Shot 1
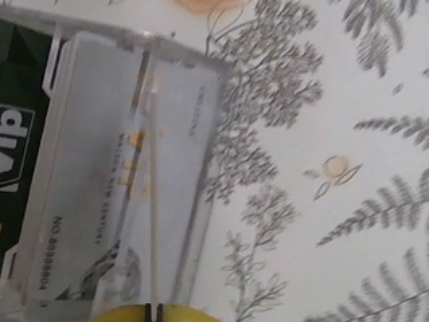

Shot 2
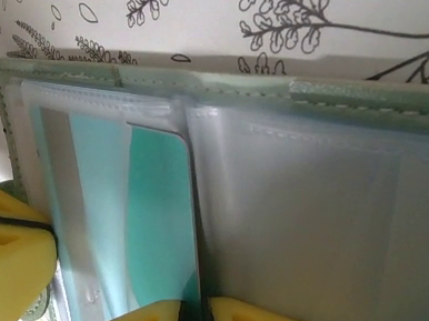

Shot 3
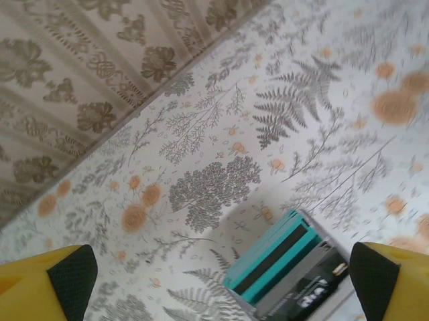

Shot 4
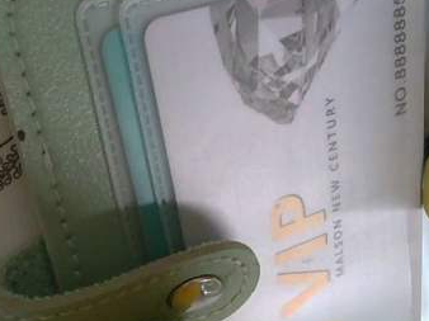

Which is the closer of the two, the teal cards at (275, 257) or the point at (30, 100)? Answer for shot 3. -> teal cards at (275, 257)
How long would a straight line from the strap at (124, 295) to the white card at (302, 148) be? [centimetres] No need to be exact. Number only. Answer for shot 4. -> 4
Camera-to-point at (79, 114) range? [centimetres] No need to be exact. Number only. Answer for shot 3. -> 43
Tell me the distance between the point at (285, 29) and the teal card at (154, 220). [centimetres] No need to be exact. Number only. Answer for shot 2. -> 5
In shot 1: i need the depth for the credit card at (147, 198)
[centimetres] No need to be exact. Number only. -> 18
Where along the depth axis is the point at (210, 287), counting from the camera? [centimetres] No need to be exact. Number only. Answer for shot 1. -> 20
